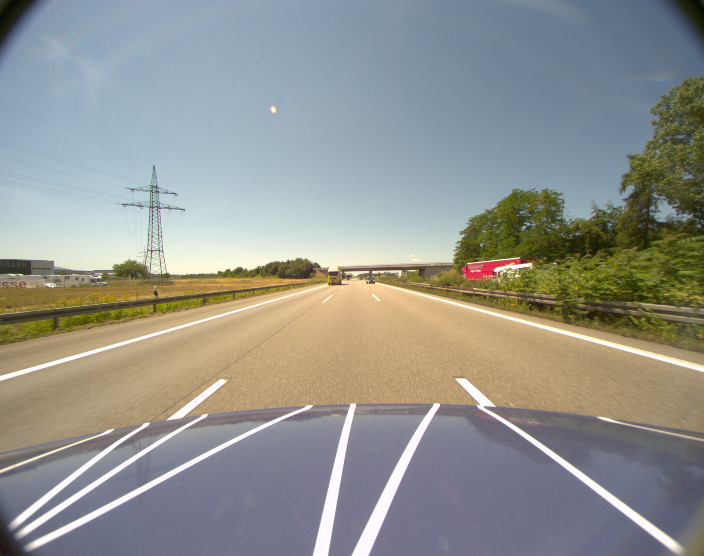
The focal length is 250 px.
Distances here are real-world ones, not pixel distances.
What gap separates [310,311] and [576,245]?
55.6 metres

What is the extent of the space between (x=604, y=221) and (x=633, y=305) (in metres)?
51.8

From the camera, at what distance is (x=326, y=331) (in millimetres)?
7592

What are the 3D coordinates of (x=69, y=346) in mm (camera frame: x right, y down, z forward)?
(-7702, 1792, 6703)

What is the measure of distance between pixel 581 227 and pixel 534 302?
1976 inches

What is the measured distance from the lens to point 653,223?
1408 inches

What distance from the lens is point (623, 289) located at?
6.39m

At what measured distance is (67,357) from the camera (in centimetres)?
572

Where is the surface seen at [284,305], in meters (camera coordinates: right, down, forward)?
(-4.18, 1.50, 15.09)

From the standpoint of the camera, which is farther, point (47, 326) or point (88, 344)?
point (47, 326)

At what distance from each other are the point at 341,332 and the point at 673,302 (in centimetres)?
747

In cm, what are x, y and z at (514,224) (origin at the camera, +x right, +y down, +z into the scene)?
(3247, -1124, 4990)

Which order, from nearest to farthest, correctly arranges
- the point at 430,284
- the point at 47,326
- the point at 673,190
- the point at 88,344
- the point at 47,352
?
the point at 47,352 < the point at 88,344 < the point at 47,326 < the point at 430,284 < the point at 673,190

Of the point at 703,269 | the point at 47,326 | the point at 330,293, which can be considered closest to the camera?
the point at 703,269

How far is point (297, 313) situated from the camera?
11.7 m

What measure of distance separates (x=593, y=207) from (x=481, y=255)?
69.9 ft

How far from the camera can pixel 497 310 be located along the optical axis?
35.0 feet

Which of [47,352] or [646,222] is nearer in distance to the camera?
[47,352]

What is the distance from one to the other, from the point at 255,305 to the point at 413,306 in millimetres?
9695

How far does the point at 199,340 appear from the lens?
6.90 metres

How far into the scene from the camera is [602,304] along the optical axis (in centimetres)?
656

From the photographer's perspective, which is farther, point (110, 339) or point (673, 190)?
point (673, 190)

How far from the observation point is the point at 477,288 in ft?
44.0
